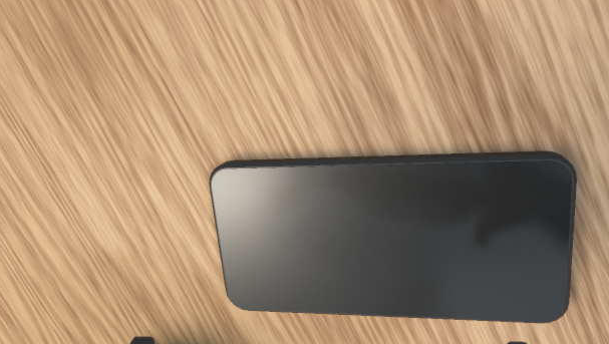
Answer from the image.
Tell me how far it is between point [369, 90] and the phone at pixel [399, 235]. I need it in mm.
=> 58
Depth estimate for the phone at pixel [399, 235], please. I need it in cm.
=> 17.6
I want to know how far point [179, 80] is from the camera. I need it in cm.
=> 19.1
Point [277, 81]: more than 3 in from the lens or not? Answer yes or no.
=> Yes.
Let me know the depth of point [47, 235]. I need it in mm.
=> 233
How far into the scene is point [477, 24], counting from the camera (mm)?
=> 155
